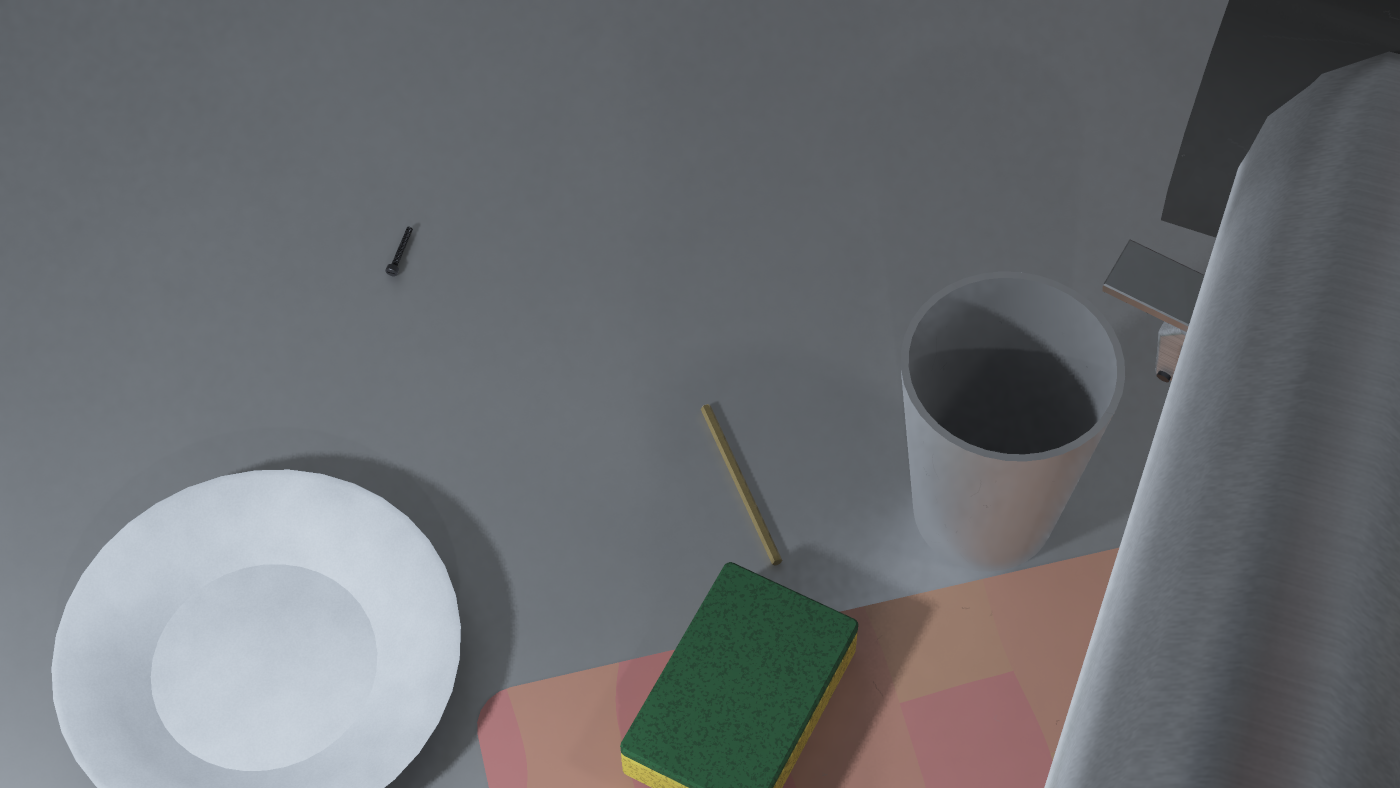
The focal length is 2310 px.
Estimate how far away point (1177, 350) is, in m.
0.72
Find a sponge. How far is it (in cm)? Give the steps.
Location: (740, 688)
Edges: (670, 659), (810, 734)
Apparent size = sqrt((810 - 670)^2 + (734 - 659)^2) = 159 px
True size ≈ 6.2 cm
Depth = focal length * true size / apparent size = 2310 * 6.2 / 159 = 90.1 cm
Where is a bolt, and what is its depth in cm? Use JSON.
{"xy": [397, 257], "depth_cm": 103.1}
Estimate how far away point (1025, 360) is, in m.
0.93
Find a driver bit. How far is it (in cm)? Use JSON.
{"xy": [741, 485], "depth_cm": 96.9}
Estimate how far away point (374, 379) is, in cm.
100.3
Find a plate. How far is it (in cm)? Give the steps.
Location: (257, 640)
Edges: (58, 629), (460, 629)
Apparent size = 460 - 58 = 402 px
True size ≈ 16.0 cm
Depth = focal length * true size / apparent size = 2310 * 16.0 / 402 = 91.9 cm
